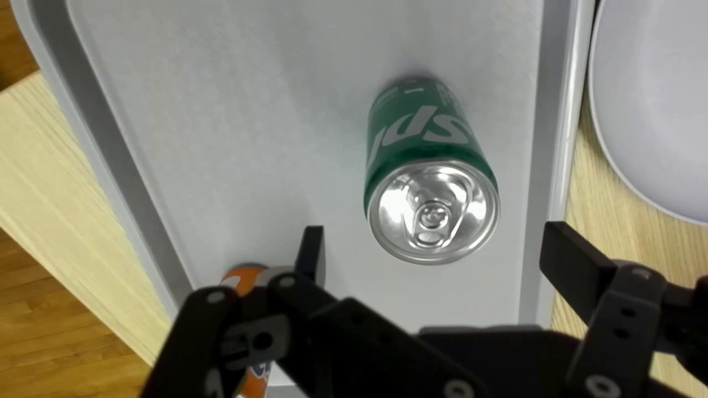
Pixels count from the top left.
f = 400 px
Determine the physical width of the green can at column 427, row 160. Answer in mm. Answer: 54
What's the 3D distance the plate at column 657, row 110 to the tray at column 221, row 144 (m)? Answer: 0.271
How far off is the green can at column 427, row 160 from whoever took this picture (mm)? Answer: 153
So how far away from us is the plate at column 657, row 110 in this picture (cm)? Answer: 24.1
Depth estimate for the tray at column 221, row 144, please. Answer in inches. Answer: 10.5
